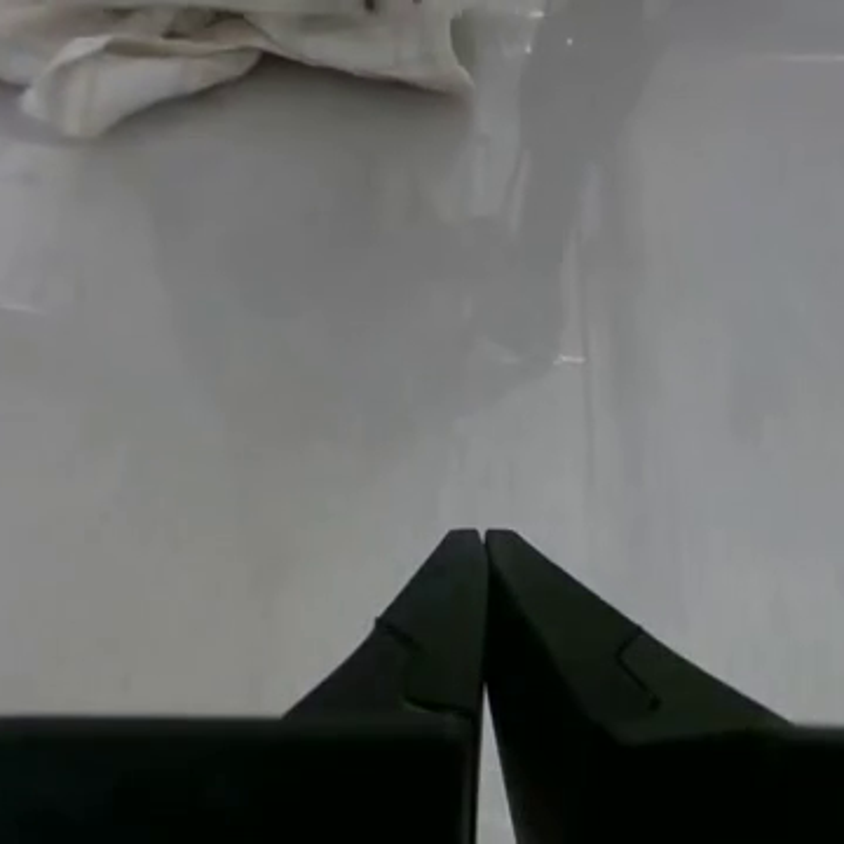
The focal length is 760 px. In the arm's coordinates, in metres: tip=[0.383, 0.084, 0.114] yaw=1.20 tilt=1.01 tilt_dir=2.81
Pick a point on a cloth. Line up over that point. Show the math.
Cloth: pixel (101, 57)
Going straight down, the gripper lands at: (486, 755)
Error right in the image ≈ -0.161 m
Error up in the image ≈ 0.290 m
Image right, in the arm's axes = (cos(yaw), sin(yaw)) = (cos(1.20), sin(1.20)) = (0.362, 0.932)
Image up, in the arm's axes = (-sin(yaw), cos(yaw)) = (-0.932, 0.362)
Move = error right * image right + error up * image up = -0.161 * (0.362, 0.932) + 0.290 * (-0.932, 0.362) = (-0.329, -0.045) m
Target = tip + move = (0.383, 0.084) + (-0.329, -0.045) = (0.054, 0.039) m
Distance to move = sqrt((-0.329)^2 + (-0.045)^2) = 0.332 m
Lined up before moving (within 0.02 m)? 0.332 >= 0.02, so no
